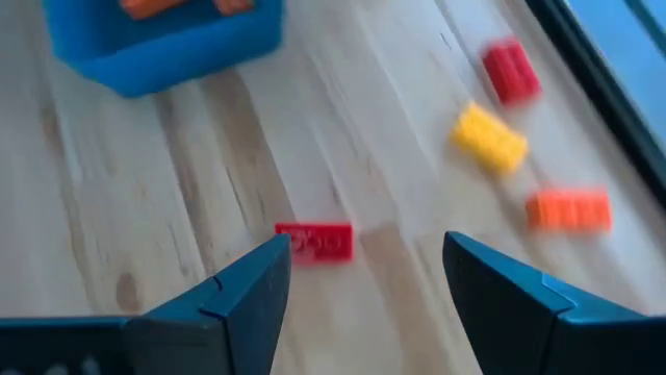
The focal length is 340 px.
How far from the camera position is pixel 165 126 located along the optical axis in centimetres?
31.8

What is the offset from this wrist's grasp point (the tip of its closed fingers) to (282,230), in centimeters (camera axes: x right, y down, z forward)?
(-5.8, 1.6, 16.9)

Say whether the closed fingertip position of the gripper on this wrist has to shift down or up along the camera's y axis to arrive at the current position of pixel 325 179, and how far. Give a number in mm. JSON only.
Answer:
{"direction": "up", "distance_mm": 27}

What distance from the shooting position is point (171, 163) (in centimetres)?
31.0

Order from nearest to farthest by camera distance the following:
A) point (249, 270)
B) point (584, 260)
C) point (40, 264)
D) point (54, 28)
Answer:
1. point (249, 270)
2. point (54, 28)
3. point (40, 264)
4. point (584, 260)

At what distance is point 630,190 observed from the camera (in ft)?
1.07

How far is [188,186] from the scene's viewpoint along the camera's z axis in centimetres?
30.5

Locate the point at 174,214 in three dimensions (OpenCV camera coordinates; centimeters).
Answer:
(-14.7, 2.2, 29.8)

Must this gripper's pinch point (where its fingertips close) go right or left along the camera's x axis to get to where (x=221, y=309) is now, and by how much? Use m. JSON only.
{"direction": "left", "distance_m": 0.032}

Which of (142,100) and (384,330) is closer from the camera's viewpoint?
(384,330)

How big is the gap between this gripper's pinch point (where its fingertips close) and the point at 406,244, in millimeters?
200

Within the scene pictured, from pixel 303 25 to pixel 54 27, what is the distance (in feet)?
0.69

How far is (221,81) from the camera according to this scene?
1.092ft

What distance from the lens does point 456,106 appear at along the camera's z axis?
0.34 m

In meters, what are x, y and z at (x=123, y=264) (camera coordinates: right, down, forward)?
(-0.185, 0.064, 0.285)

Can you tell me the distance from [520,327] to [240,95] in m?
0.32

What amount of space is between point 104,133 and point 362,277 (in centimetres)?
27.3

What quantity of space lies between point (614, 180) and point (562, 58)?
0.14 metres

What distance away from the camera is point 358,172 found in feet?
1.04

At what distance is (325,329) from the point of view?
28.0cm

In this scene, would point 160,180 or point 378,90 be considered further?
point 378,90

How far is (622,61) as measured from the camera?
0.35 m

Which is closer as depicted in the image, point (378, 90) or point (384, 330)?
point (384, 330)

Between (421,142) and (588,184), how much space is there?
0.548 ft

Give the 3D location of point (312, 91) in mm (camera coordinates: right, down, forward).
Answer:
(-27, -97, 335)

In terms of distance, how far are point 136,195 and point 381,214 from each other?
220 millimetres

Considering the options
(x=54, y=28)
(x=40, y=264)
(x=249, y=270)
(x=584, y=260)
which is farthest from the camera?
(x=584, y=260)
